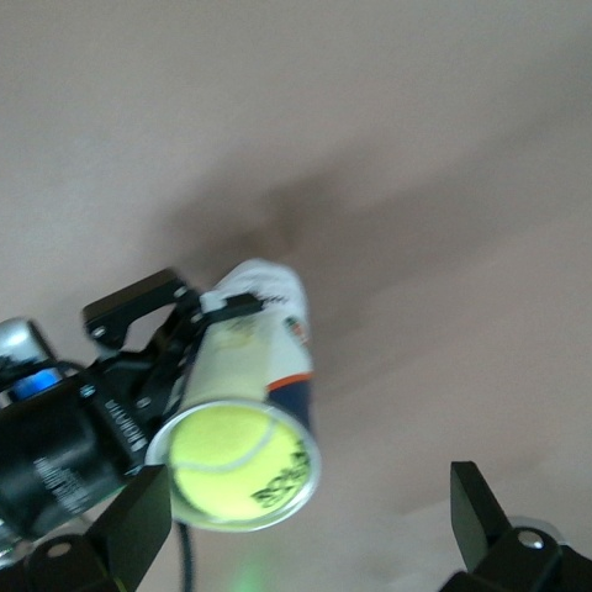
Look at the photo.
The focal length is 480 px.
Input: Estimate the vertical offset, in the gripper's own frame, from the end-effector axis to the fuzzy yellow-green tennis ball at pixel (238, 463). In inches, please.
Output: down: 0.8
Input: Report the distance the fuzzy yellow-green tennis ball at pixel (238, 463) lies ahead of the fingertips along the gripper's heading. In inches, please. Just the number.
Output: 2.0
